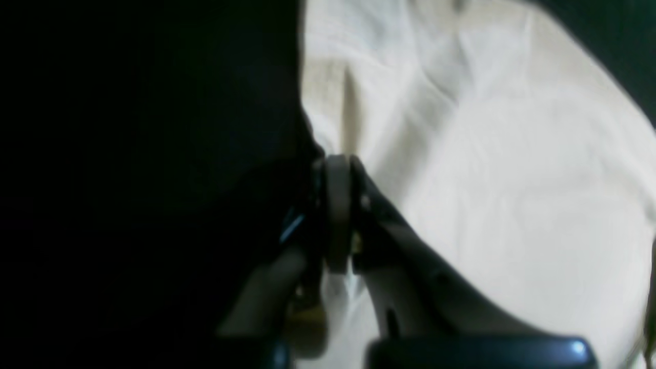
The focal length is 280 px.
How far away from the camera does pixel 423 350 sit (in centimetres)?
3.9

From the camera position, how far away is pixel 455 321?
0.169 feet
